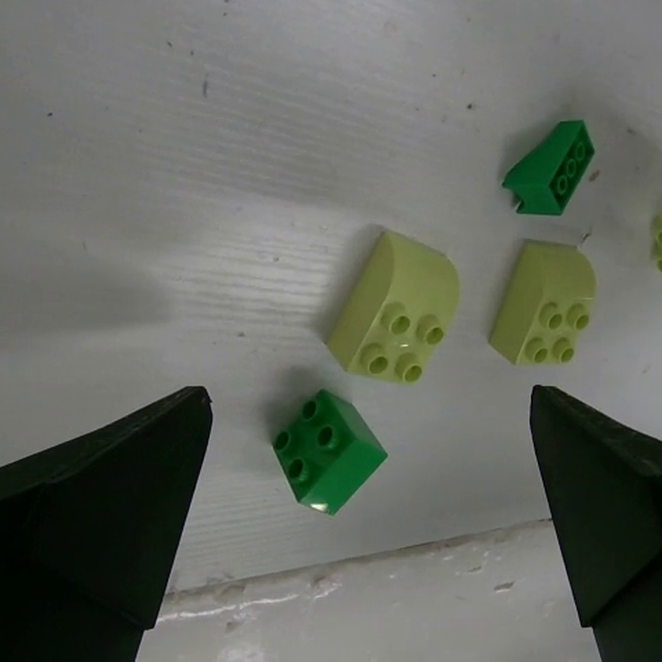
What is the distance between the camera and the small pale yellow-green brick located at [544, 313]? 216 mm.
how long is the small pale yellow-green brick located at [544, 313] 53 mm.
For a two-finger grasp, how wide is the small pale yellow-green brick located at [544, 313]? 37 mm.
